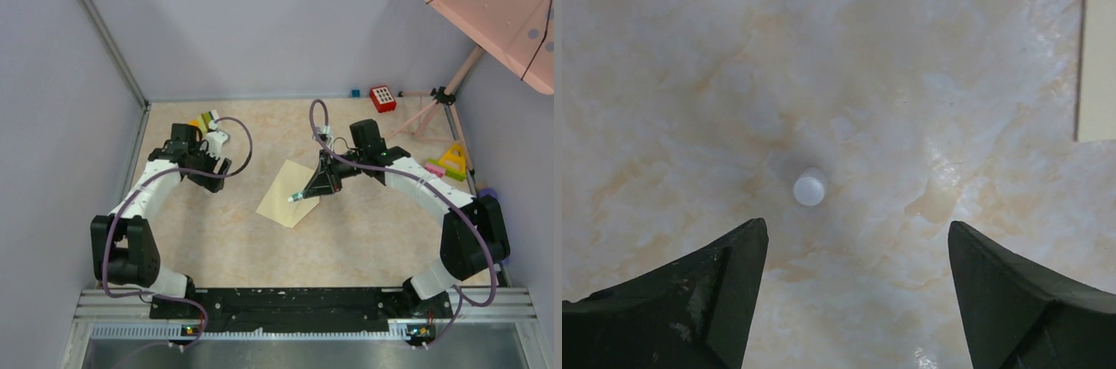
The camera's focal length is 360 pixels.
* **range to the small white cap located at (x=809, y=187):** 23.0 centimeters
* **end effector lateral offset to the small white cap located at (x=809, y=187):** 2.9 centimeters left
